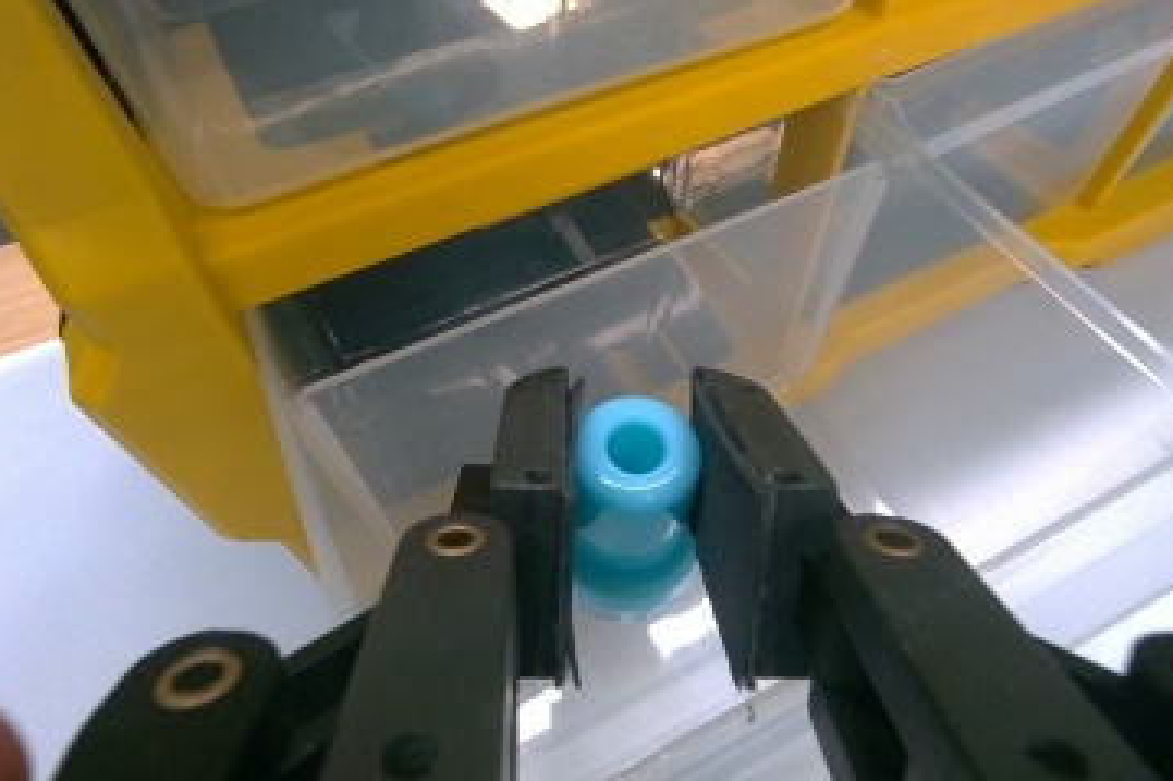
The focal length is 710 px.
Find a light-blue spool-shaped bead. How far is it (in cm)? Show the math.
Location: (638, 446)
Endpoints: (638, 397), (638, 615)
Apparent size = 615 - 397 = 218 px
Physical size ≈ 3.2 cm
Distance from the camera = focal length × physical size / apparent size = 710 × 3.2 / 218 = 10.4 cm
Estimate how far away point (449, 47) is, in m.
0.098
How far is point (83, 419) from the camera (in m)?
0.232
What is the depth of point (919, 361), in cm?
22.6
